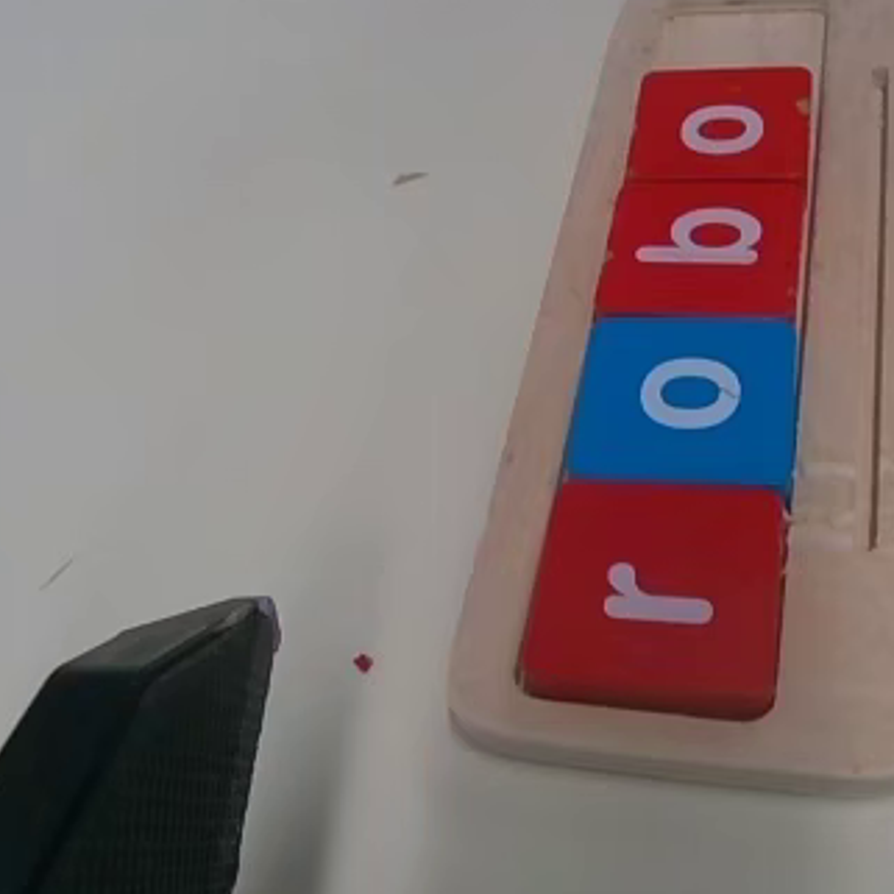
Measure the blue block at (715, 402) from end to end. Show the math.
True span: about 2.8 cm
Edges: (581, 390), (794, 410)
Span in the image = sqrt((794 - 581)^2 + (410 - 390)^2) = 214 px
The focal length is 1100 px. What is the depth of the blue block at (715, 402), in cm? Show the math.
Depth = focal length * true span / span in the image = 1100 * 2.8 / 214 = 14.4 cm
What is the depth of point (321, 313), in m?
0.180
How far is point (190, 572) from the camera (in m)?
0.153
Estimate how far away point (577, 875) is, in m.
0.122
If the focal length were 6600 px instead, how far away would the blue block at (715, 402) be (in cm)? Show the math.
Depth = focal length * true span / span in the image = 6600 * 2.8 / 214 = 86.4 cm
